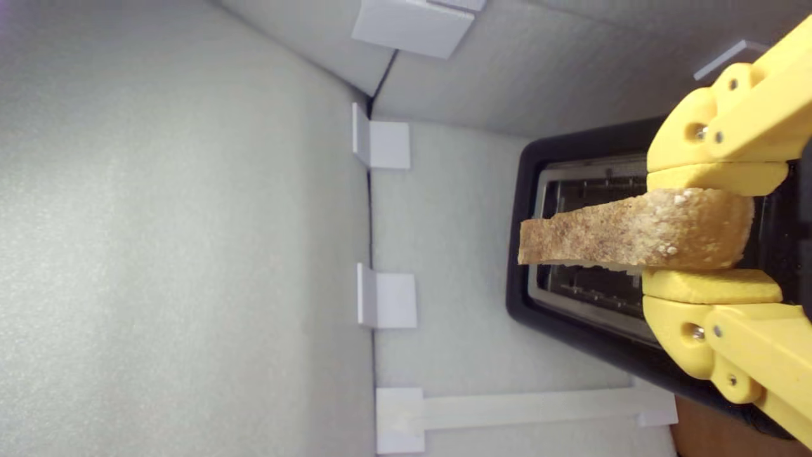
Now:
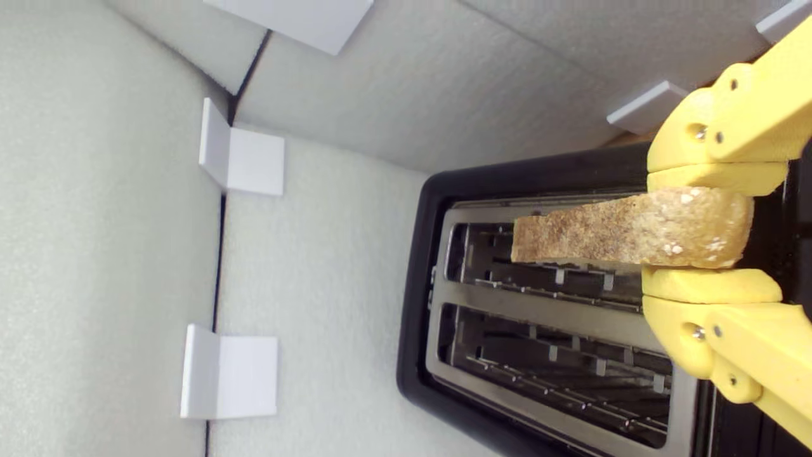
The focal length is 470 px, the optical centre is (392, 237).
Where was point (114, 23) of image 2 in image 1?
[295, 61]
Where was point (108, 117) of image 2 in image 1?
[300, 128]
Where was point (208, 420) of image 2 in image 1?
[373, 328]
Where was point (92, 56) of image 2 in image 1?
[286, 87]
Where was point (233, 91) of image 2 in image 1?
[371, 94]
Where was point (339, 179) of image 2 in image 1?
[453, 151]
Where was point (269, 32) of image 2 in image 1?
[396, 50]
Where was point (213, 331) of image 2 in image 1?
[371, 269]
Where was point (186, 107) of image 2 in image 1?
[341, 112]
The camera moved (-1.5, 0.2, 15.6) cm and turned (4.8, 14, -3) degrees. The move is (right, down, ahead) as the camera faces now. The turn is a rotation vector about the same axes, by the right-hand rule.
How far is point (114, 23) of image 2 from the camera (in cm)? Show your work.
Match in image 1: (295, 61)
Lens distortion: small
Corrected for the turn = (295, 61) rotated by (-4.8, -14, 3) degrees = (180, 84)
Disparity in x = 180 - 114 = 66 px
Pixels from centre = 180 - 392 = -212 px
Depth = (focal length · move right - pixels from centre · move ahead) / disparity = (470 · (-1.5) - (-212) · 15.6) / 66 = (-705 - (-3307.2)) / 66 = 2602.2 / 66 = 39.4 cm
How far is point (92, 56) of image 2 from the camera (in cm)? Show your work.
Match in image 1: (286, 87)
Lens distortion: small
Corrected for the turn = (286, 87) rotated by (-4.8, -14, 3) degrees = (168, 110)
Disparity in x = 168 - 92 = 76 px
Pixels from centre = 168 - 392 = -224 px
Depth = (focal length · move right - pixels from centre · move ahead) / disparity = (470 · (-1.5) - (-224) · 15.6) / 76 = (-705 - (-3494.4)) / 76 = 2789.4 / 76 = 36.7 cm
